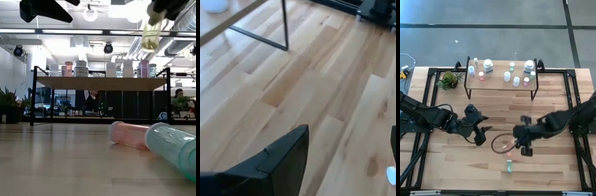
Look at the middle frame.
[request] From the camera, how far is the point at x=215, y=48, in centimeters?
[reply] Somewhere near 48.1 cm.
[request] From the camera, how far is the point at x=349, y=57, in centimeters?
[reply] Somewhere near 45.3 cm.
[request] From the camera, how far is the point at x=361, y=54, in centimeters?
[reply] Somewhere near 45.9 cm.
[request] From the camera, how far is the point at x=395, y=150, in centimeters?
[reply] Somewhere near 9.2 cm.
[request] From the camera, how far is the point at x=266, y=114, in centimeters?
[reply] Somewhere near 37.2 cm.
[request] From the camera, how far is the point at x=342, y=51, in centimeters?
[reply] Somewhere near 46.6 cm.
